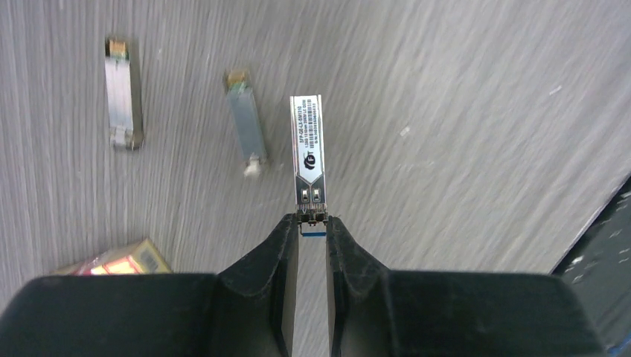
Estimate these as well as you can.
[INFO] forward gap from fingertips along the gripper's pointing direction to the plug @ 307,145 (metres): 0.013
